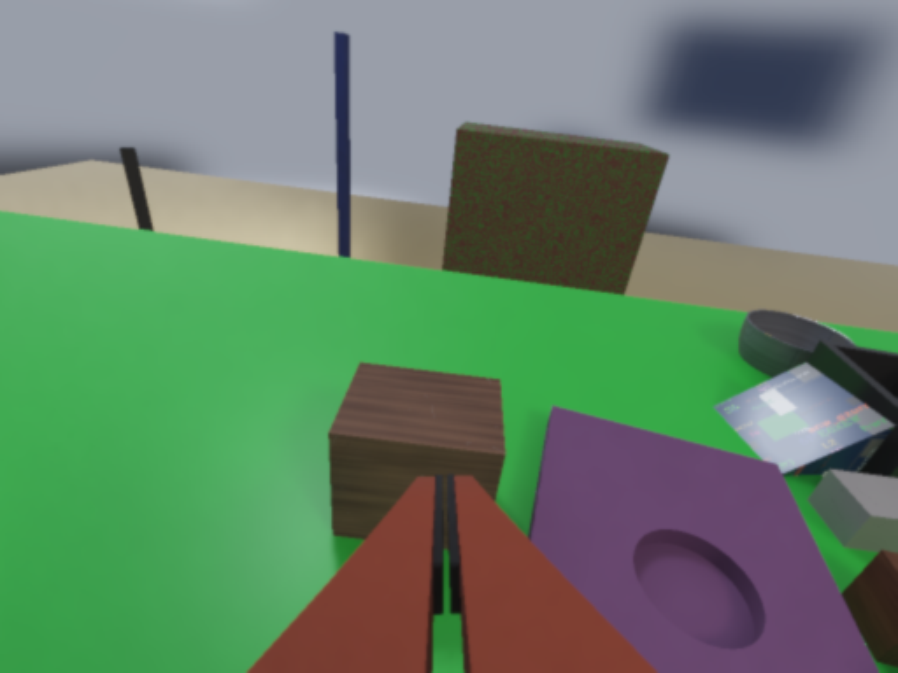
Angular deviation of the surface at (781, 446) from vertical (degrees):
52 degrees
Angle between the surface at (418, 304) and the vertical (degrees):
90 degrees
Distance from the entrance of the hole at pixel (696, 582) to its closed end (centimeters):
1.0 cm
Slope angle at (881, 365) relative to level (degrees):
90 degrees
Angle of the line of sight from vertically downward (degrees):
61 degrees
